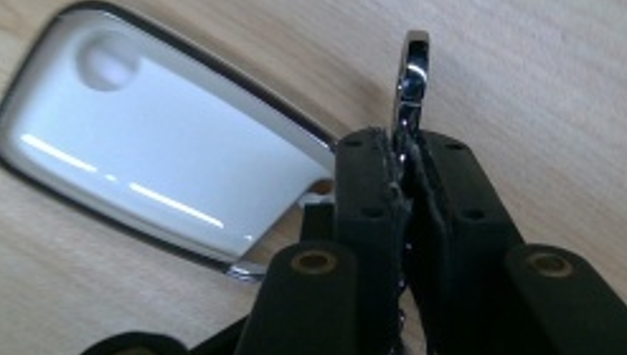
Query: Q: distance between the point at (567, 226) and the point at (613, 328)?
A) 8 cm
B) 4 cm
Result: A
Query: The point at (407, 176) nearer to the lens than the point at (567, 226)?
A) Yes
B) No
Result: A
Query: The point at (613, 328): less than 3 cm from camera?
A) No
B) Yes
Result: A
